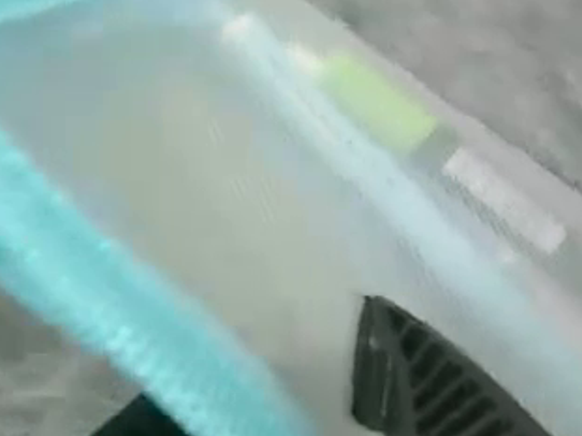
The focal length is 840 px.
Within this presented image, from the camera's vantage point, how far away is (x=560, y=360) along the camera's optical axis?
190 millimetres

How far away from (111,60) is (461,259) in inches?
3.42

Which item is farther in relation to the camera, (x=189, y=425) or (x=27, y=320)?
(x=27, y=320)

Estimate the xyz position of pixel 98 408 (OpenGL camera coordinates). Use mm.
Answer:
(-41, -41, -187)

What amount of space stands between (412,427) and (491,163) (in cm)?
10.9

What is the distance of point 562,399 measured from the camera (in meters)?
0.188

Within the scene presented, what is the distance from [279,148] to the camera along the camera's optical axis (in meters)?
0.185

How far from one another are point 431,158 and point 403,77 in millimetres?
24

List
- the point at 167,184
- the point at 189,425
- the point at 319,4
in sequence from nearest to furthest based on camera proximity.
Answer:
1. the point at 189,425
2. the point at 167,184
3. the point at 319,4

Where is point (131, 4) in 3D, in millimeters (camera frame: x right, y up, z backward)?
(-32, 44, -178)

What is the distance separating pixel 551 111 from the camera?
215 millimetres

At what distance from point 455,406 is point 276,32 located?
0.111m

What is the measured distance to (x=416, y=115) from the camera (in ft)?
0.654

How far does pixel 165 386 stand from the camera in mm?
103

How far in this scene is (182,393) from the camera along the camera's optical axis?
104mm

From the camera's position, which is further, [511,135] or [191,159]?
[511,135]

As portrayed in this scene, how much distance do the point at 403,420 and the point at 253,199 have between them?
80 millimetres

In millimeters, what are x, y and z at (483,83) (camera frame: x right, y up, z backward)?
(50, 35, -213)

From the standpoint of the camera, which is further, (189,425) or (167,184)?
(167,184)

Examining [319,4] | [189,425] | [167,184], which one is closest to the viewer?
[189,425]

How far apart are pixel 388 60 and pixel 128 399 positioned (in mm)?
101

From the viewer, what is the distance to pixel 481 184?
19.7 centimetres

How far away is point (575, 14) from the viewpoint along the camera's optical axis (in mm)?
221
